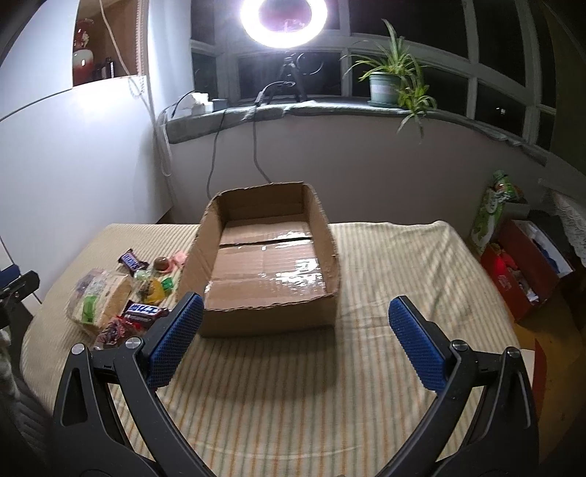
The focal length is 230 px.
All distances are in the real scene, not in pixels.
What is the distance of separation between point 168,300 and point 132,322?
2.58 inches

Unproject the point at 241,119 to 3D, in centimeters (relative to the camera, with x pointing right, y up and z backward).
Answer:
(-15.4, 32.4, -58.5)

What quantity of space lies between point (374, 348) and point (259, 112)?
61.5cm

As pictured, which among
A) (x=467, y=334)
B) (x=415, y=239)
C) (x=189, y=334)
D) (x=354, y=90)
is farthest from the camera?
(x=354, y=90)

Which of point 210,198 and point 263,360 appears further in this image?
point 210,198

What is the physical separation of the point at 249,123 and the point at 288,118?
113 millimetres

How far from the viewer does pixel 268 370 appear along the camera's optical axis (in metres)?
0.194

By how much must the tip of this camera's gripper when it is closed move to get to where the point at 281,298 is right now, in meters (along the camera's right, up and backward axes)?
(-0.018, -0.045, -0.139)

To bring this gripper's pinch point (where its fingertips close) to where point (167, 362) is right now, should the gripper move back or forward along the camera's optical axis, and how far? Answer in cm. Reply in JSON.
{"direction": "back", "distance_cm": 6.4}

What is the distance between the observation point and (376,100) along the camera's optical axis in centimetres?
58.1

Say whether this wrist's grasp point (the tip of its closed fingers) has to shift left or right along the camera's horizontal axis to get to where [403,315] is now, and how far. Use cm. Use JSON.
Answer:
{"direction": "right", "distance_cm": 4.8}

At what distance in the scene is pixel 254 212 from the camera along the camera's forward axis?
420 mm

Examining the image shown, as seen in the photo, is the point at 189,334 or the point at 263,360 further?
the point at 263,360

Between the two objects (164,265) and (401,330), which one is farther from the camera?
(164,265)

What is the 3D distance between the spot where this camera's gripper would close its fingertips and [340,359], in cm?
12.5

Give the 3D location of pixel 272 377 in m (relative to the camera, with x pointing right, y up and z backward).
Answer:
(-0.022, -0.142, -0.188)

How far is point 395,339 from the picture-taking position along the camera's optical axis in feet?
0.688

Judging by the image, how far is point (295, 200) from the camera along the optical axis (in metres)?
0.416

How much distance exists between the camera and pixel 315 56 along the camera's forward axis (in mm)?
1033

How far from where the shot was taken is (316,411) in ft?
0.508

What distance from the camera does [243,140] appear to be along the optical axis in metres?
0.617

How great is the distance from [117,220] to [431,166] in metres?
0.968

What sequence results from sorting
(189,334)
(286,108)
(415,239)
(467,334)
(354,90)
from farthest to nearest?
(354,90) → (286,108) → (415,239) → (467,334) → (189,334)

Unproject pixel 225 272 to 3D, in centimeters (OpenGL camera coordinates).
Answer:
(-10.0, -5.9, -31.0)

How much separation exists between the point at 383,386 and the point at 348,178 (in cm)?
58.5

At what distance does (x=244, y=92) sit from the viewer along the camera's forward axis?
1.222 meters

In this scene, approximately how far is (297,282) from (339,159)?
0.455 metres
